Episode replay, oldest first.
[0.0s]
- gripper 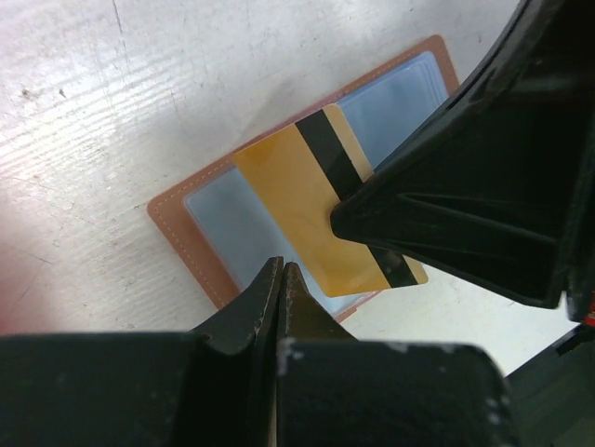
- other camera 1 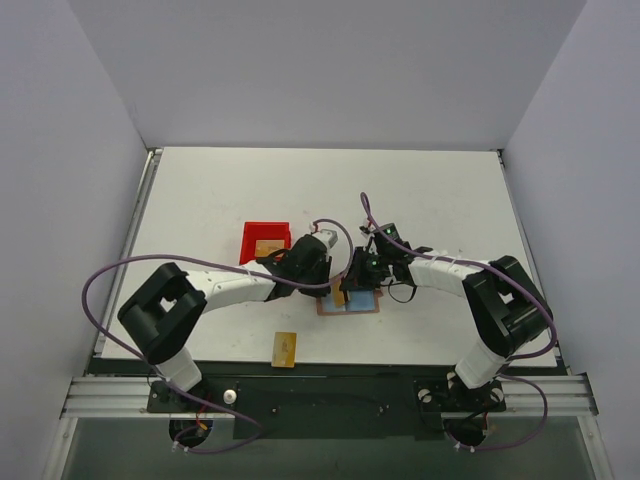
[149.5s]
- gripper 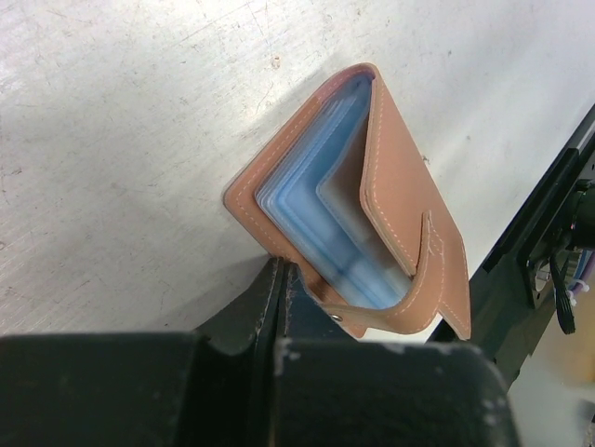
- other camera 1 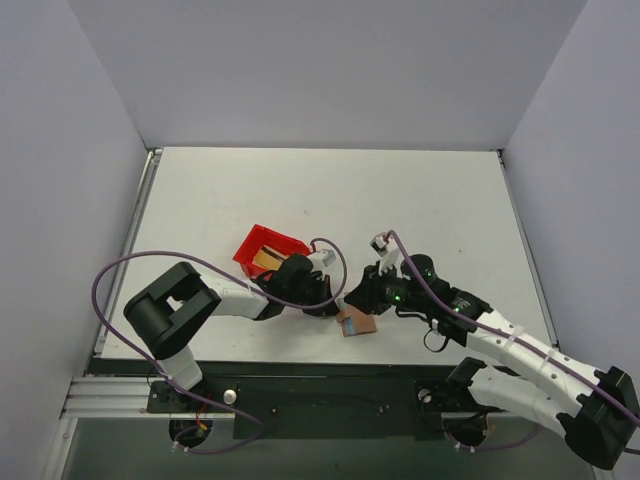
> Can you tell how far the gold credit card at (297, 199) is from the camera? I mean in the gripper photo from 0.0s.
The depth is 15.1 centimetres.
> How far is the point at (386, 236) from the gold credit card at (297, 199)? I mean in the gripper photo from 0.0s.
Looks like 3.9 centimetres.
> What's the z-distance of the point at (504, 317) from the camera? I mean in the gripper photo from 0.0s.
It's 24.2 centimetres away.
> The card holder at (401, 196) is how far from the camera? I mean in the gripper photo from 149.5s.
The card holder at (401, 196) sits about 12.6 centimetres away.
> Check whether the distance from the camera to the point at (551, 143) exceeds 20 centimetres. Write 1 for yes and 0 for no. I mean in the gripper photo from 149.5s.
1
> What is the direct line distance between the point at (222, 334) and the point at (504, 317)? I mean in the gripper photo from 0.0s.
It's about 23.0 centimetres.
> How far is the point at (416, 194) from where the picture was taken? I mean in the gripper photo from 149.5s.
It's 14.0 centimetres away.
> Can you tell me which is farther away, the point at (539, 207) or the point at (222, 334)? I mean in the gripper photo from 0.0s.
The point at (539, 207) is further away.
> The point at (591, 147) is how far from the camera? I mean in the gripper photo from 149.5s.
I'd estimate 35.0 centimetres.
